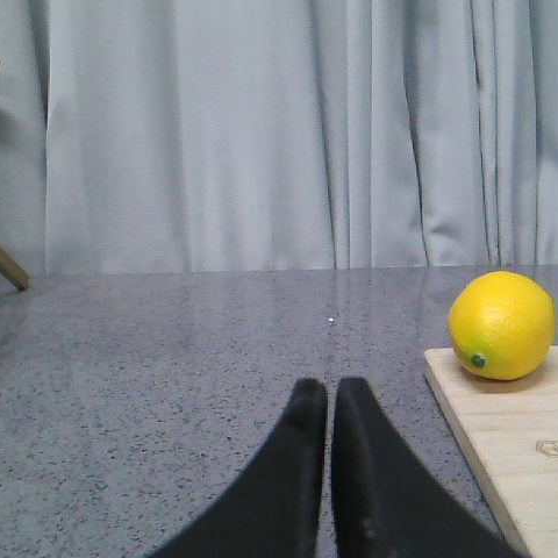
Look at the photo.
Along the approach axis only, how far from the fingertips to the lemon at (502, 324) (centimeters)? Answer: About 21.4 centimeters.
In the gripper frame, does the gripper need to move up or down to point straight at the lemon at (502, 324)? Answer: Down.
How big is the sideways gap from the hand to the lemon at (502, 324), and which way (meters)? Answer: 0.107 meters right.
